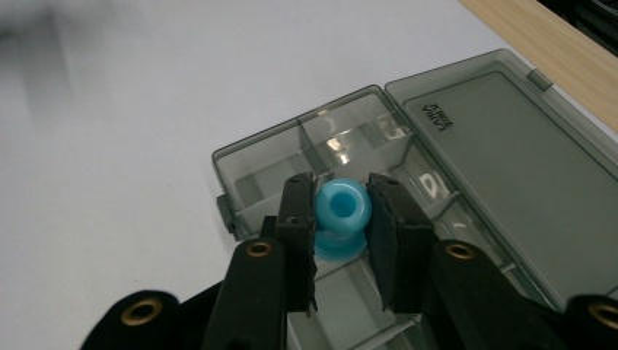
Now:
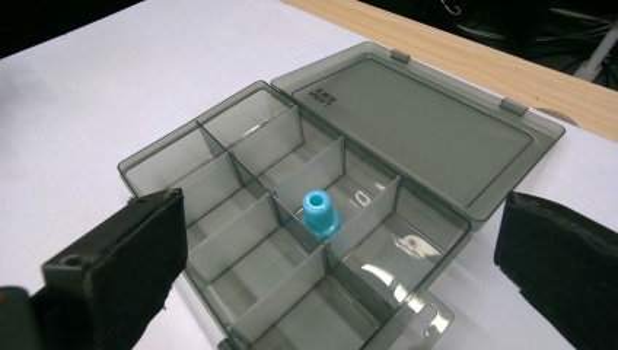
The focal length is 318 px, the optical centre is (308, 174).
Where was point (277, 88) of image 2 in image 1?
[390, 96]
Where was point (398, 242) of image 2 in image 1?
hidden
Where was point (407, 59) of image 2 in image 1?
[548, 86]
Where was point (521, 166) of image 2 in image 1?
out of view
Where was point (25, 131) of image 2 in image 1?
[118, 64]
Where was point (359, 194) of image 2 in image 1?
hidden
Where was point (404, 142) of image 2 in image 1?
[516, 197]
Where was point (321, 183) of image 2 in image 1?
hidden
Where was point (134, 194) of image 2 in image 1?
[226, 192]
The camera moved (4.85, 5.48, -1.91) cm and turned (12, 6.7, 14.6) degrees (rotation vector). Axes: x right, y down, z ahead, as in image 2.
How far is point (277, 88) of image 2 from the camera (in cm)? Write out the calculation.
Match in image 1: (390, 96)
Lens distortion: small
With the camera's turn undone = (390, 96) rotated by (-12, -6.7, -14.6) degrees = (337, 152)
Parallax in y = 152 - 88 = 64 px
Pixels from centre = 152 - 174 = -22 px
Depth = (focal length * move down - pixels from centre * move ahead) / parallax = (318 * 5.48 - (-22) * (-1.91)) / 64 = (1742.64 - 42.02) / 64 = 1700.62 / 64 = 26.6 cm
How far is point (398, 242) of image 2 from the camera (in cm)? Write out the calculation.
Match in image 1: hidden, so can't triangulate
Depth: about 20.6 cm
